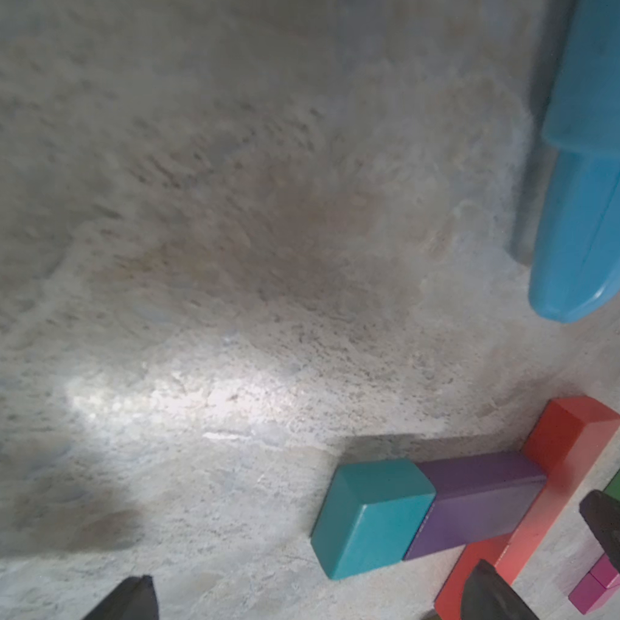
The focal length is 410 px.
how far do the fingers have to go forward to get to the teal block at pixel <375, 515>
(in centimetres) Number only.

2.0

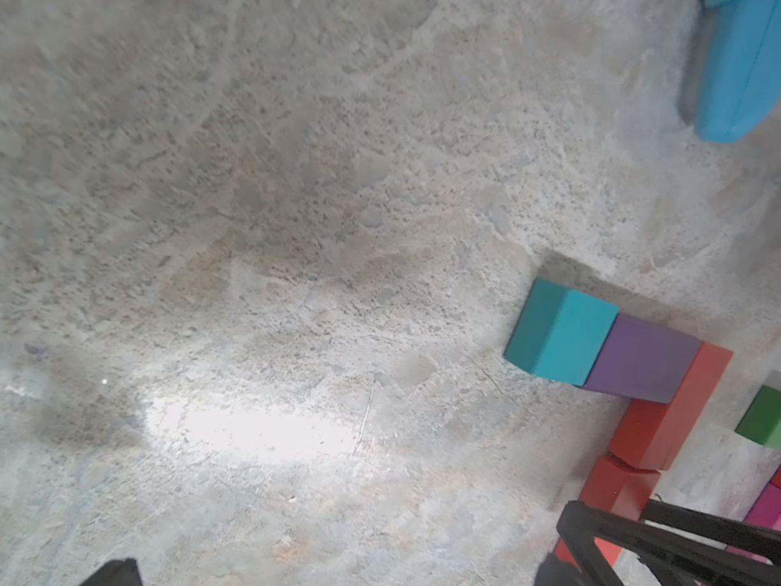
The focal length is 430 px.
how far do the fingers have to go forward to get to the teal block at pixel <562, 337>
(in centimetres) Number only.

6.5

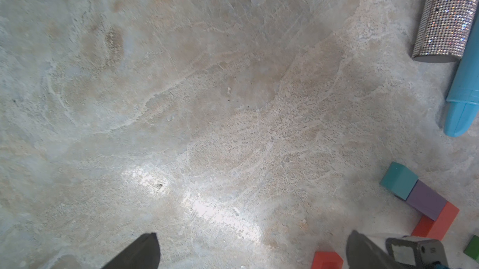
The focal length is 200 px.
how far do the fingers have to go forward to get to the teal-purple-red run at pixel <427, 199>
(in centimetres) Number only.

11.4

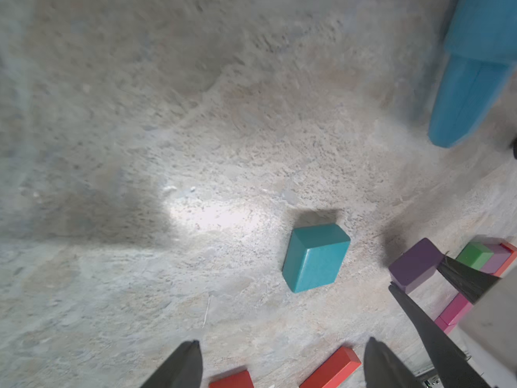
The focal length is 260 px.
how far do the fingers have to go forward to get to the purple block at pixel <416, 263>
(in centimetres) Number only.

8.1

